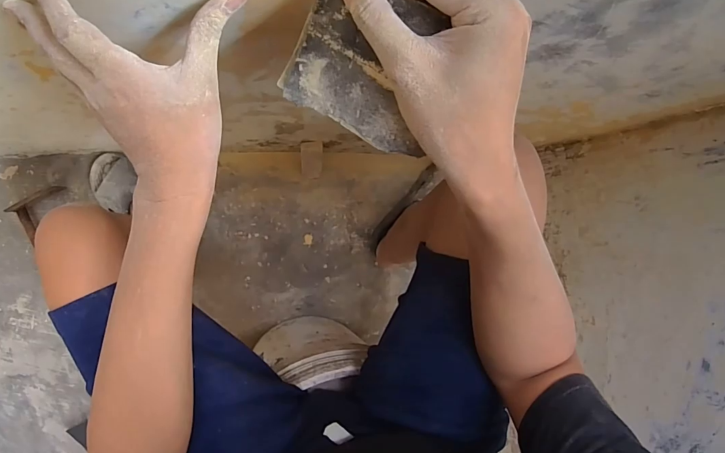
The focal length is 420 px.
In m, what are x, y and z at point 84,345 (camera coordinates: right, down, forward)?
(-0.227, 0.105, 0.284)

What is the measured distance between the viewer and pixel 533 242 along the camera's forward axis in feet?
0.853

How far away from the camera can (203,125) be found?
236 mm

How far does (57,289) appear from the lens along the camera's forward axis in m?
0.274

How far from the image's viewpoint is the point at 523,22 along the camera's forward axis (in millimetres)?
177

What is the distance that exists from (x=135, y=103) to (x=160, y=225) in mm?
81

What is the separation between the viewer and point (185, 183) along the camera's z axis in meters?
0.240

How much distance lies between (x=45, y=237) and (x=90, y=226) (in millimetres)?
46

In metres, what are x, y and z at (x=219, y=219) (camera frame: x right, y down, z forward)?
(-0.289, -0.014, 0.817)

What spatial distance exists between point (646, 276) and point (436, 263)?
416 millimetres

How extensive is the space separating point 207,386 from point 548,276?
0.298 metres

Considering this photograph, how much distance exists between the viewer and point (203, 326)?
376 mm

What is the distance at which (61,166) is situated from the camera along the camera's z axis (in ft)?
2.351

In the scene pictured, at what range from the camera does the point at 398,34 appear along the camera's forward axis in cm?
19.3

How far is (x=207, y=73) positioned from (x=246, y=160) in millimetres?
583

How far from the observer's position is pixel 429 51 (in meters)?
0.192

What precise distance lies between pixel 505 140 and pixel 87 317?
12.79 inches

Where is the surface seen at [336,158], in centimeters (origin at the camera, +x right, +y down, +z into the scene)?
(-5.3, -14.1, 86.5)
